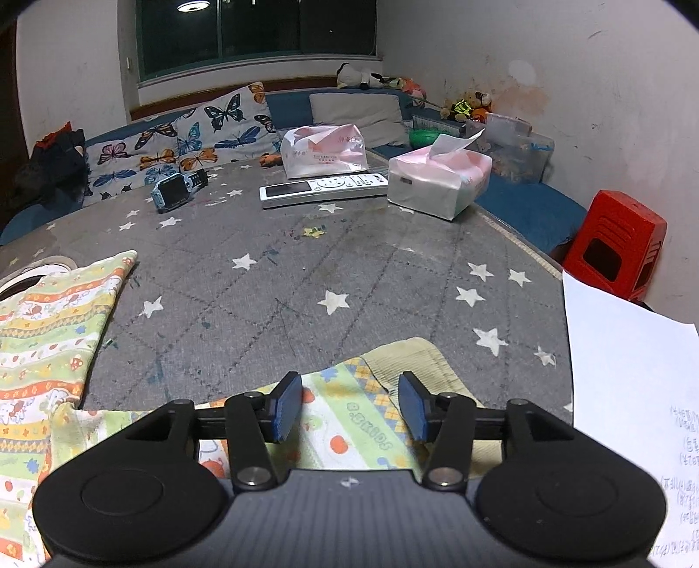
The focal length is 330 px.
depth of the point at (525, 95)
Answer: about 130.1 centimetres
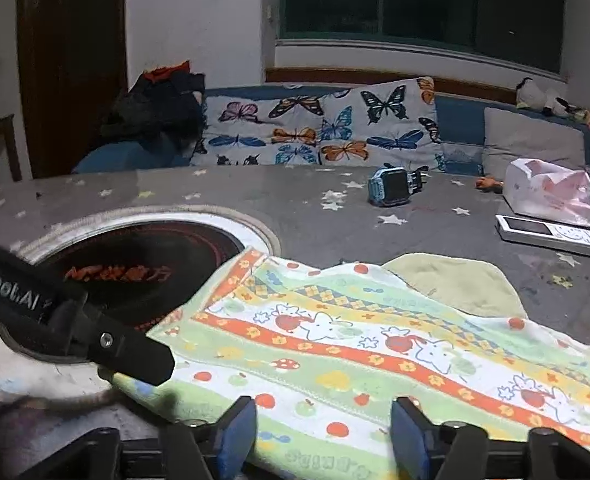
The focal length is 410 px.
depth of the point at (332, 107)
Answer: about 187.9 centimetres
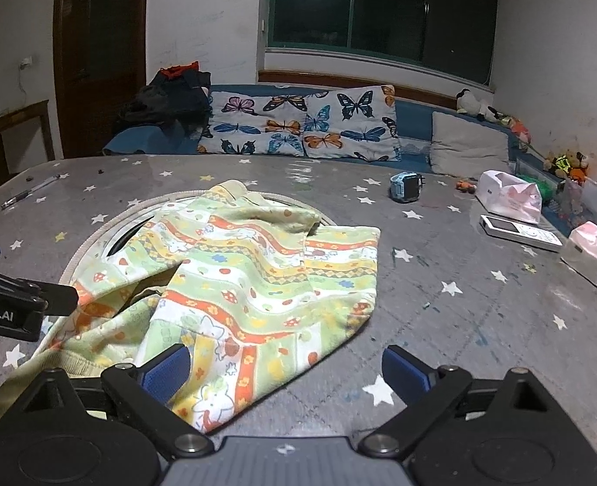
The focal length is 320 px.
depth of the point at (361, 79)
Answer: about 220.8 centimetres
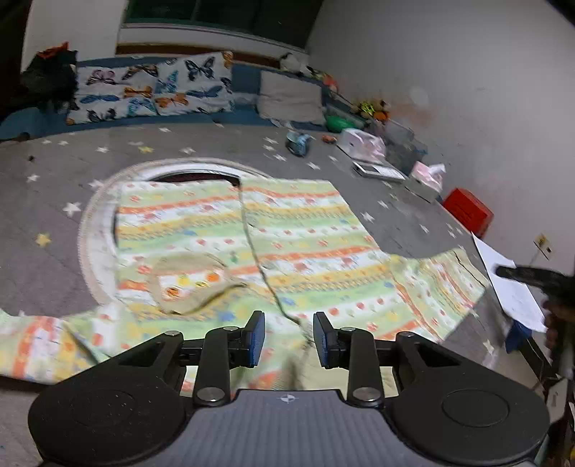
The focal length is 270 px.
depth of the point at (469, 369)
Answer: about 6.2 centimetres
